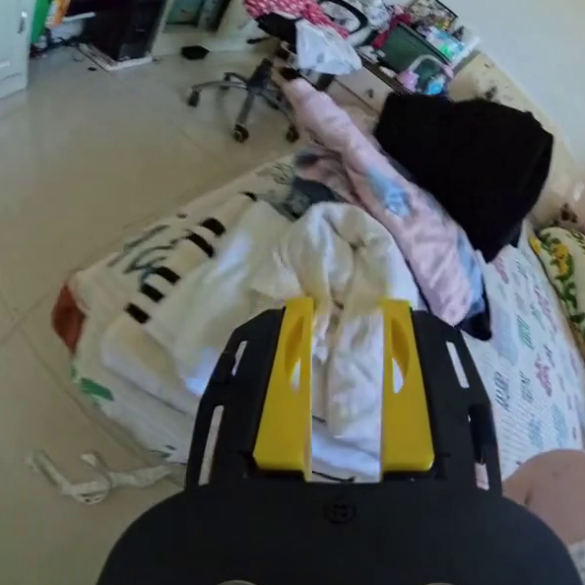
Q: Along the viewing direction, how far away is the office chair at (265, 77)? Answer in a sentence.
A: From the viewpoint of this photo, the office chair at (265, 77) is 125.4 centimeters away.
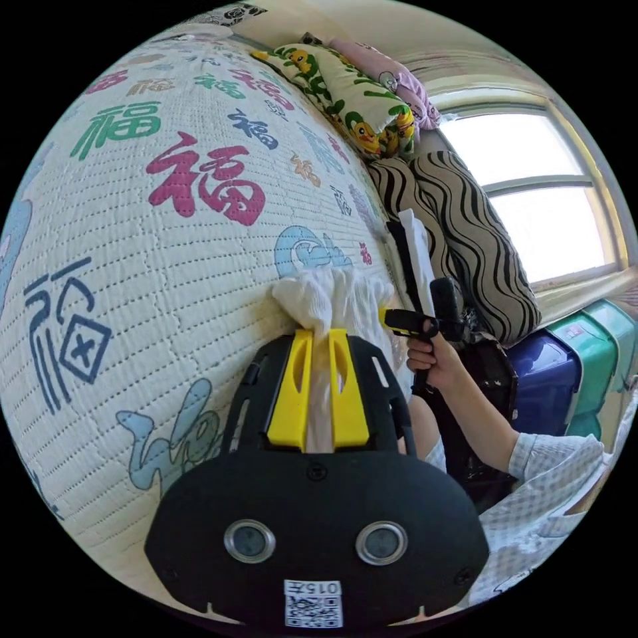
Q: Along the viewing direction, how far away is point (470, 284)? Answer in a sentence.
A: From the viewpoint of this photo, point (470, 284) is 76.5 centimeters away.
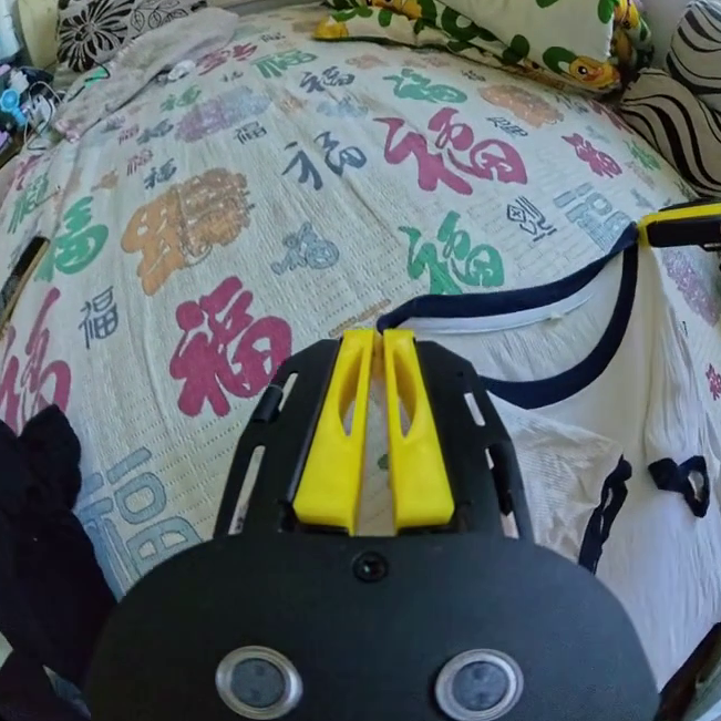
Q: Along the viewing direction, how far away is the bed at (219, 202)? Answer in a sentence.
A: From the viewpoint of this photo, the bed at (219, 202) is 37.4 centimeters away.
